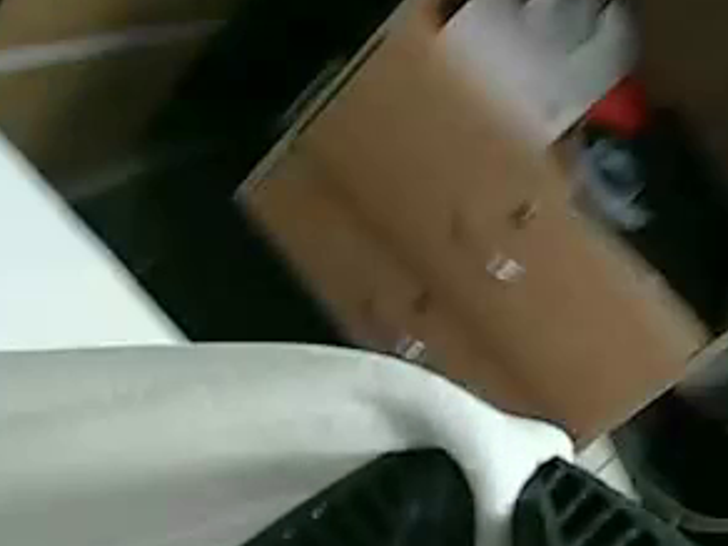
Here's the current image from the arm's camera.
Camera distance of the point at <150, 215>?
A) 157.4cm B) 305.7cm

A

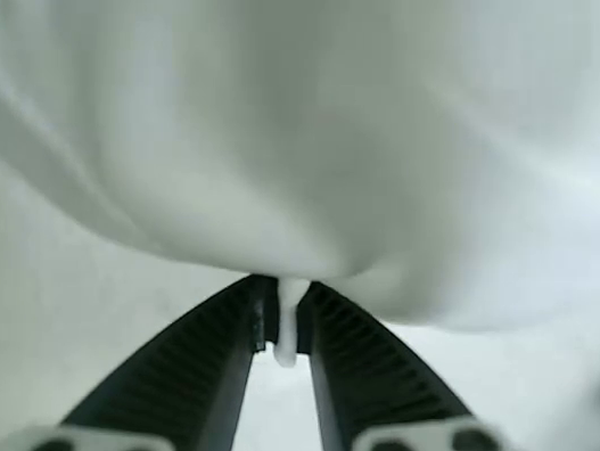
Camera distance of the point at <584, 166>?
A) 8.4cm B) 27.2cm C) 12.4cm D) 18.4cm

C

